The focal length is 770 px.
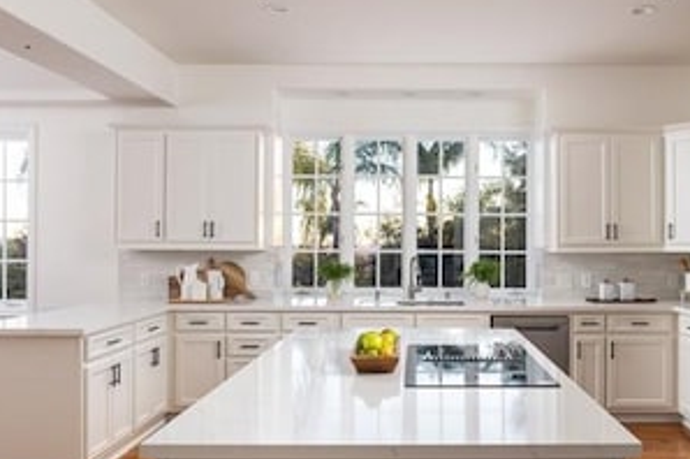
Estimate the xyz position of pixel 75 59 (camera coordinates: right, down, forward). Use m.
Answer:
(-1.56, -0.99, 4.69)

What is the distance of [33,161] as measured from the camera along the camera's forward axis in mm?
6545

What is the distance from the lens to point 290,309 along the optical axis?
569 centimetres

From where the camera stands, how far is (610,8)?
14.8 ft

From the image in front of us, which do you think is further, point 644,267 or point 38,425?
point 644,267

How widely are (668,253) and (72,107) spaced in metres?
4.97

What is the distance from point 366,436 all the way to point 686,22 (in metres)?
4.06

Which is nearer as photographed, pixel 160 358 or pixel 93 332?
pixel 93 332

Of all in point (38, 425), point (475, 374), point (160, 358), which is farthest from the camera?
point (160, 358)

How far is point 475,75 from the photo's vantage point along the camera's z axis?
20.1 feet

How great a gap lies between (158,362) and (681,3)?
418 cm

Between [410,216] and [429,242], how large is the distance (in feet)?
0.87

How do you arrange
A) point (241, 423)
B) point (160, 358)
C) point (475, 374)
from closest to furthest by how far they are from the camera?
point (241, 423) → point (475, 374) → point (160, 358)

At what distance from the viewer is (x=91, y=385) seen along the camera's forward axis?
4.43 metres

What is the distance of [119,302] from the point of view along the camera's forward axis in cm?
634

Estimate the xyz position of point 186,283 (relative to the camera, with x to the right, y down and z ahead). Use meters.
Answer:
(-1.19, 0.42, 6.02)

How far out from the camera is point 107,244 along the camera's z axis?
6.47m

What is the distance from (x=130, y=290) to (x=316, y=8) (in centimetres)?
296

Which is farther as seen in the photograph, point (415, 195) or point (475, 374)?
point (415, 195)

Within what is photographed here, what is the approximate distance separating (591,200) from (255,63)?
9.42 ft

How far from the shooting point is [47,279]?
6.53 metres

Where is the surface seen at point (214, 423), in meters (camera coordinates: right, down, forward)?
(-0.33, 0.50, 2.02)

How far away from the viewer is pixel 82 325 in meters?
4.45
